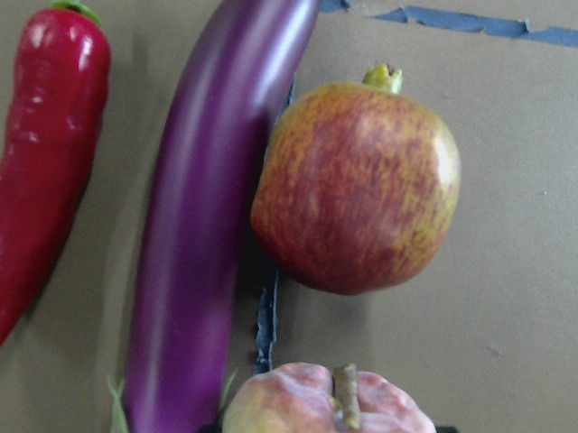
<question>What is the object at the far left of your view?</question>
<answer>It is a red chili pepper.</answer>
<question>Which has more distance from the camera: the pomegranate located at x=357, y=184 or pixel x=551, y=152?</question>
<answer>Pixel x=551, y=152.</answer>
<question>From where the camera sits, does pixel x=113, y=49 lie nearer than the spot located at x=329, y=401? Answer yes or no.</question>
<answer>No.</answer>
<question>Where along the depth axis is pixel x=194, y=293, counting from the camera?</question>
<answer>Approx. 15 cm.</answer>
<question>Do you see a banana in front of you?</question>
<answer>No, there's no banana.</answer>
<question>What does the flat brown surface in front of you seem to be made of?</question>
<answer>It seems to be made of cardboard.</answer>
